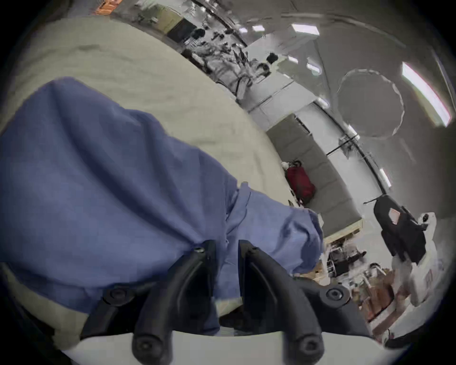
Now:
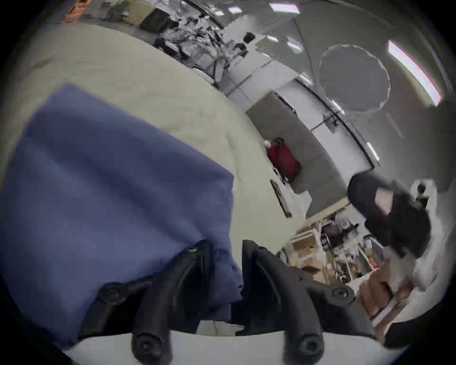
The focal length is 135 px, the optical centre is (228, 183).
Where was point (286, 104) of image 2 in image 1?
[304, 127]
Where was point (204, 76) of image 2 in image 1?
[228, 92]
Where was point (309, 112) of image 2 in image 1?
[325, 137]
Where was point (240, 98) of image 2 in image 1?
[260, 118]
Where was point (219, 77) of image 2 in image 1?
[242, 95]
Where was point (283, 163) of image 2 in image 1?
[299, 185]
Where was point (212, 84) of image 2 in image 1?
[235, 101]
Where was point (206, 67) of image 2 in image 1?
[229, 84]
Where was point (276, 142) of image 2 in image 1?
[293, 165]
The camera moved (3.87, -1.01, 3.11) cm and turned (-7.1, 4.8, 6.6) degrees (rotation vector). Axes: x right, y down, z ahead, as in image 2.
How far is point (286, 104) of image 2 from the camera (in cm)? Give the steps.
Same point in image 1: (304, 127)
Lens distortion: too large to triangulate
Depth ≈ 362.9 cm
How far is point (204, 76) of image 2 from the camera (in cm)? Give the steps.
Same point in image 1: (228, 92)
Lens distortion: too large to triangulate
Depth ≈ 185.5 cm
